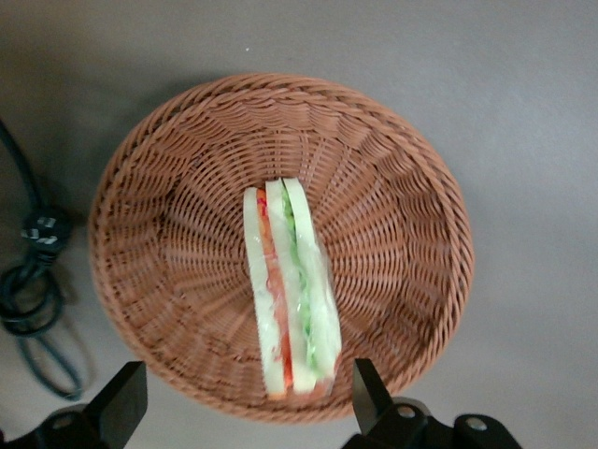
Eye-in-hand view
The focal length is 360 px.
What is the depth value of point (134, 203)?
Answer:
From where the picture was taken, point (134, 203) is about 28.6 centimeters away.
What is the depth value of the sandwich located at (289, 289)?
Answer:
From where the picture was taken, the sandwich located at (289, 289) is about 24.3 centimeters away.
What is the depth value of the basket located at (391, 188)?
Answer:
From where the picture was taken, the basket located at (391, 188) is about 29.4 centimeters away.
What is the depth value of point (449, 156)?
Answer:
From where the picture was taken, point (449, 156) is about 29.2 centimeters away.
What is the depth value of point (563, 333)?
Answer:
From where the picture was taken, point (563, 333) is about 34.3 centimeters away.
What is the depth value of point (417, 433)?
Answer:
From where the picture was taken, point (417, 433) is about 9.7 centimeters away.
